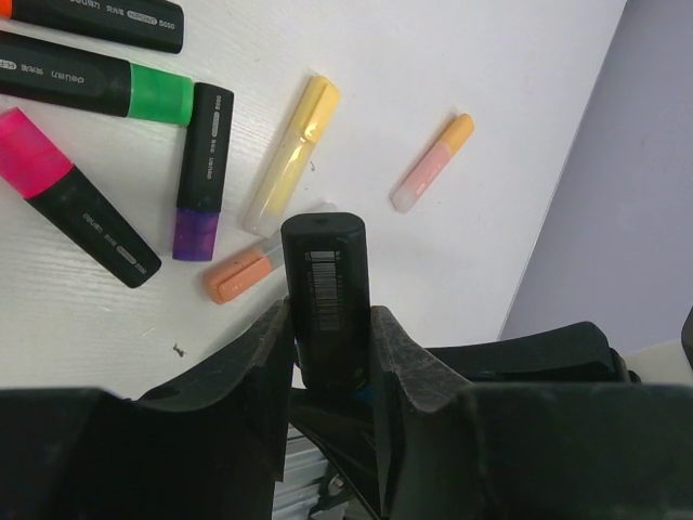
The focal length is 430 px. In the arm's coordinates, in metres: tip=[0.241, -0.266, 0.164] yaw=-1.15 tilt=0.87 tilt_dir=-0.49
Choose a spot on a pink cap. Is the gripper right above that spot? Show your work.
Pink cap: pixel (33, 165)
Where the gripper would land: (332, 312)
Error right in the picture ≈ -0.058 m
Error up in the picture ≈ 0.042 m
Picture right, in the arm's axes = (cos(yaw), sin(yaw)) = (cos(-1.15), sin(-1.15)) = (0.408, -0.913)
Picture up, in the arm's axes = (-sin(yaw), cos(yaw)) = (0.913, 0.408)
Move = error right · picture right + error up · picture up = -0.058 · (0.408, -0.913) + 0.042 · (0.913, 0.408) = (0.015, 0.070) m
New position = tip + move = (0.241, -0.266) + (0.015, 0.070) = (0.256, -0.196) m
Distance to move = √(0.015² + 0.070²) = 0.072 m
Lined up (within 0.02 m)? 0.072 ≥ 0.02, so no
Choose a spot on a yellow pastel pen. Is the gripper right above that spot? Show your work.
Yellow pastel pen: pixel (301, 135)
Where the gripper would land: (332, 312)
Error right in the picture ≈ 0.097 m (measured parallel to the ground, though from here the point appears left of the landing spot)
Error up in the picture ≈ 0.043 m
Picture right, in the arm's axes = (cos(yaw), sin(yaw)) = (cos(-1.15), sin(-1.15)) = (0.408, -0.913)
Picture up, in the arm's axes = (-sin(yaw), cos(yaw)) = (0.913, 0.408)
Move = error right · picture right + error up · picture up = 0.097 · (0.408, -0.913) + 0.043 · (0.913, 0.408) = (0.079, -0.071) m
New position = tip + move = (0.241, -0.266) + (0.079, -0.071) = (0.320, -0.337) m
Distance to move = √(0.079² + (-0.071)²) = 0.106 m
Lined up (within 0.02 m)? 0.106 ≥ 0.02, so no
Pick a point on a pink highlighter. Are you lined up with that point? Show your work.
Pink highlighter: pixel (460, 129)
Where the gripper would land: (332, 312)
Error right in the picture ≈ 0.283 m
Error up in the picture ≈ 0.035 m
Picture right, in the arm's axes = (cos(yaw), sin(yaw)) = (cos(-1.15), sin(-1.15)) = (0.408, -0.913)
Picture up, in the arm's axes = (-sin(yaw), cos(yaw)) = (0.913, 0.408)
Move = error right · picture right + error up · picture up = 0.283 · (0.408, -0.913) + 0.035 · (0.913, 0.408) = (0.147, -0.244) m
New position = tip + move = (0.241, -0.266) + (0.147, -0.244) = (0.388, -0.510) m
Distance to move = √(0.147² + (-0.244)²) = 0.285 m
Lined up (within 0.02 m)? 0.285 ≥ 0.02, so no
